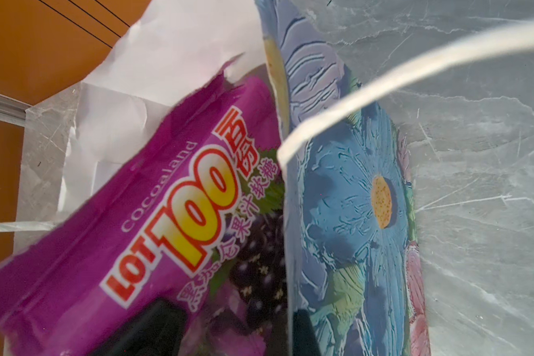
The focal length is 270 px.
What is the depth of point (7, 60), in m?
0.549
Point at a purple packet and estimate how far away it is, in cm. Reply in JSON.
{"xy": [154, 239], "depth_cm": 9.7}
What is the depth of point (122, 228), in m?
0.097
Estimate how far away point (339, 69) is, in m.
0.157
